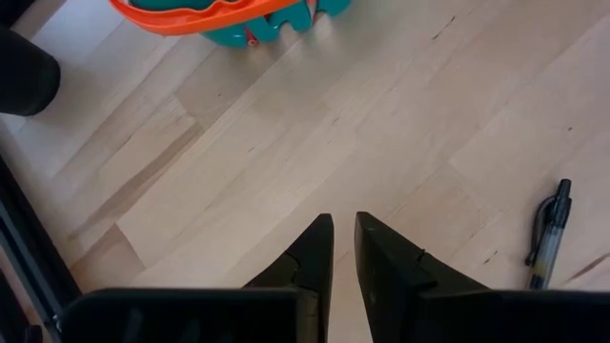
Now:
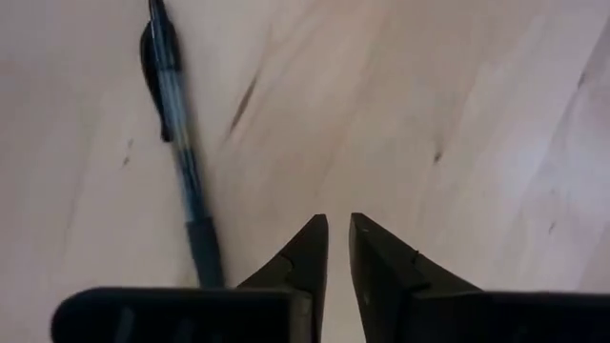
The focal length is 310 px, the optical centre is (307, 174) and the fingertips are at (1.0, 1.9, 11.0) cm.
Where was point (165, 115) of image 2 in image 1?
[538, 250]
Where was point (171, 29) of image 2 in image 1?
[569, 203]
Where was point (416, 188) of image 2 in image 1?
out of view
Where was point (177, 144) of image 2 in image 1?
[537, 271]
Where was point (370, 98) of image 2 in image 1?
out of view
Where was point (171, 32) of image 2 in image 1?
[568, 205]
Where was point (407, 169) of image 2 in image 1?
out of view
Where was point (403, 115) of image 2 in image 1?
out of view
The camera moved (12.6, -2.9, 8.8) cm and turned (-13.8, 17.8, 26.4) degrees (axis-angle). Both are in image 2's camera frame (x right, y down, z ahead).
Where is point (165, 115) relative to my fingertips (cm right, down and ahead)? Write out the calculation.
In image 1: (538, 250)
Lens distortion: small
Corrected for the turn = (538, 250) rotated by (13.8, -17.8, -26.4) degrees = (409, 97)
Parallax in x = 409 - 165 = 244 px
Pixels from centre = 409 - 307 = 102 px
Depth = (focal length · move right - pixels from centre · move ahead) / parallax = (310 · 12.6 - 102 · 8.8) / 244 = (3906 - 897.6) / 244 = 3008.4 / 244 = 12.3 cm
Right of the camera = (x - centre x) · depth / focal length = (165 - 307) · 12.3 / 310 = -5.6 cm
Down from the camera = (y - centre y) · depth / focal length = (115 - 174) · 12.3 / 310 = -2.3 cm
From the fingertips = (right, down, depth) - fingertips = (-5.6, -2.3, 12.3) - (1.0, 1.9, 11.0) = (-6.6, -4.2, 1.3) cm
Is that point where the fingertips would close? no
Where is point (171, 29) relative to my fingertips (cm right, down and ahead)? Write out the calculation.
In image 1: (569, 203)
Lens distortion: small
Corrected for the turn = (569, 203) rotated by (13.8, -17.8, -26.4) degrees = (417, 47)
Parallax in x = 417 - 171 = 246 px
Pixels from centre = 417 - 307 = 110 px
Depth = (focal length · move right - pixels from centre · move ahead) / parallax = (310 · 12.6 - 110 · 8.8) / 246 = (3906 - 968) / 246 = 2938 / 246 = 11.9 cm
Right of the camera ≈ -5.4 cm
Down from the camera ≈ -5.7 cm
From the fingertips = (right, down, depth) - fingertips = (-5.4, -5.7, 11.9) - (1.0, 1.9, 11.0) = (-6.4, -7.6, 0.9) cm
Is that point where the fingertips would close? no
